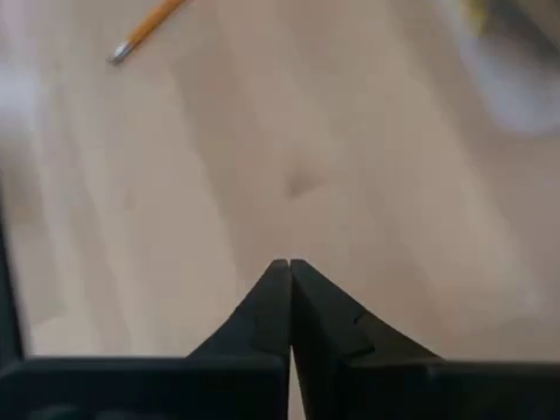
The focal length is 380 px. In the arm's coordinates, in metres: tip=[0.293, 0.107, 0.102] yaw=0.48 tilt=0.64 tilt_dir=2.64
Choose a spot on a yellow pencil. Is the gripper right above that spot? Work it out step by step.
Yellow pencil: at (154, 22)
Going straight down, the gripper lands at: (349, 271)
Gap right in the picture ≈ -0.134 m
Gap up in the picture ≈ 0.182 m
Picture right, in the arm's axes = (cos(yaw), sin(yaw)) = (cos(0.48), sin(0.48)) = (0.887, 0.462)
Picture up, in the arm's axes = (-sin(yaw), cos(yaw)) = (-0.462, 0.887)
Move = gap right × picture right + gap up × picture up = -0.134 × (0.887, 0.462) + 0.182 × (-0.462, 0.887) = (-0.203, 0.100) m
Goal = tip + move = (0.293, 0.107) + (-0.203, 0.100) = (0.090, 0.207) m
Distance to move = √((-0.203)² + 0.100²) = 0.226 m
Lined up (within 0.02 m)? 0.226 ≥ 0.02, so no
